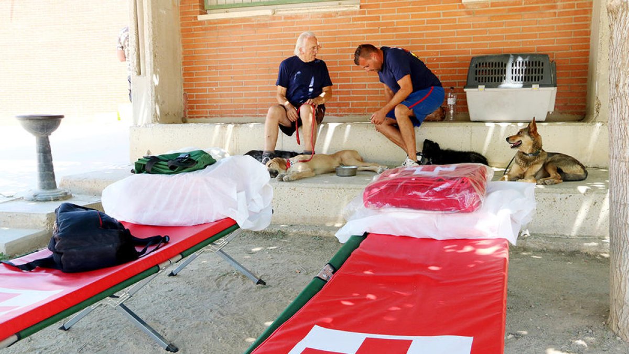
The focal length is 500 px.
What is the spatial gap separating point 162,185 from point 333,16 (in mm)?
4134

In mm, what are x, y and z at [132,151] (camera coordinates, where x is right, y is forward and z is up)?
(-2524, 6969, 349)

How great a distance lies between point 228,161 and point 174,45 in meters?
4.19

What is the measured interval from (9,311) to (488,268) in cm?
219

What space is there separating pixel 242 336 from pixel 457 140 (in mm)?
3783

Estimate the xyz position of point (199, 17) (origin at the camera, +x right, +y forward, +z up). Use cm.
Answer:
(-166, 724, 230)

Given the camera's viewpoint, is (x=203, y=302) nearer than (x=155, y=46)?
Yes

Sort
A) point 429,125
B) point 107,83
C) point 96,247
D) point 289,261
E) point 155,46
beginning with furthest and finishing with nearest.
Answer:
point 107,83 → point 155,46 → point 429,125 → point 289,261 → point 96,247

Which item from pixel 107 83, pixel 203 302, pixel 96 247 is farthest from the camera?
pixel 107 83

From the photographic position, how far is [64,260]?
2.68m

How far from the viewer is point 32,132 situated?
17.4 ft

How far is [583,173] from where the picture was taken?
4.73 metres

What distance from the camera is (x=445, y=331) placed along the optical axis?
192 centimetres

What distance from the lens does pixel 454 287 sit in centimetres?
233

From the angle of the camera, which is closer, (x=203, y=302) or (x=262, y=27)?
(x=203, y=302)

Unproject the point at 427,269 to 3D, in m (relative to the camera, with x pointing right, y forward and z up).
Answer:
(0.57, 2.54, -0.47)

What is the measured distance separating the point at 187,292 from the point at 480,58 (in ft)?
13.7

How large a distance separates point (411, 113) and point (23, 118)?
4072 mm

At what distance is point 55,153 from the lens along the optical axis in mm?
9766

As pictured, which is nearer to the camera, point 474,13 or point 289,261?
point 289,261

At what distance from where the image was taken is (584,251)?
4285 millimetres

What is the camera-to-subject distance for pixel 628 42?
2.68m

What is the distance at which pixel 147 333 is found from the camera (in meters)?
2.85
